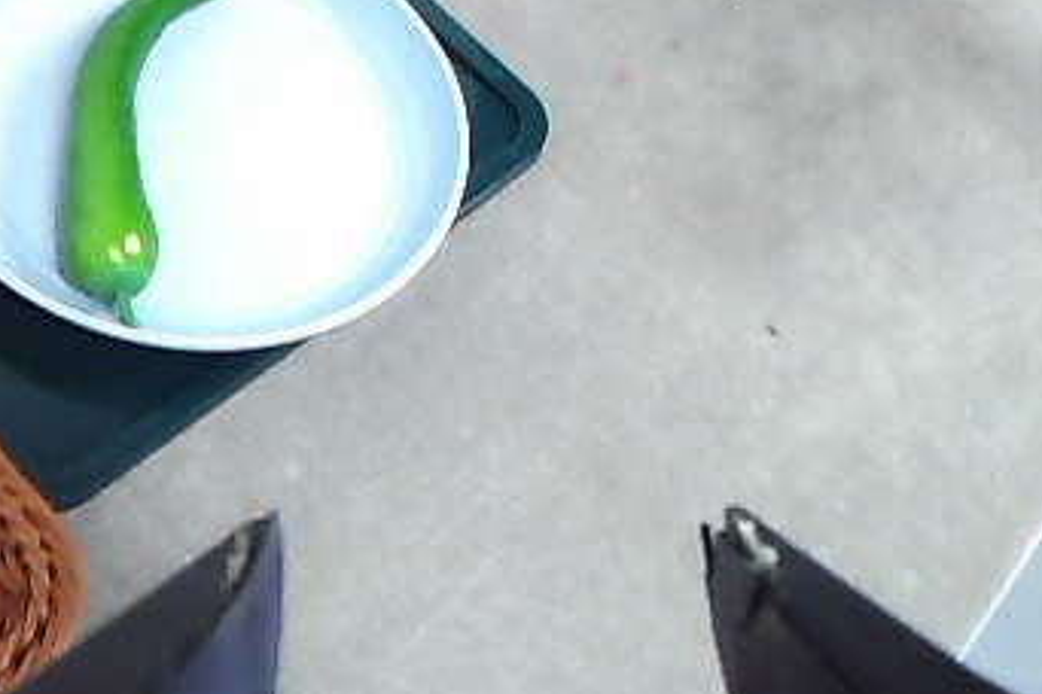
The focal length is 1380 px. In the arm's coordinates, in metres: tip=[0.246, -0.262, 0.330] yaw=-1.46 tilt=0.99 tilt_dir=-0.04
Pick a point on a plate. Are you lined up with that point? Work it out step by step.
Plate: at (327, 129)
Going straight down, the gripper lands: below the image
Gap right in the image ≈ -0.001 m
Gap up in the image ≈ 0.309 m
Image right, in the arm's axes = (cos(yaw), sin(yaw)) = (cos(-1.46), sin(-1.46)) = (0.111, -0.994)
Image up, in the arm's axes = (-sin(yaw), cos(yaw)) = (0.994, 0.111)
Move = gap right × image right + gap up × image up = -0.001 × (0.111, -0.994) + 0.309 × (0.994, 0.111) = (0.307, 0.035) m
New position = tip + move = (0.246, -0.262) + (0.307, 0.035) = (0.553, -0.227) m
Distance to move = √(0.307² + 0.035²) = 0.309 m
Lined up (within 0.02 m)? 0.309 ≥ 0.02, so no
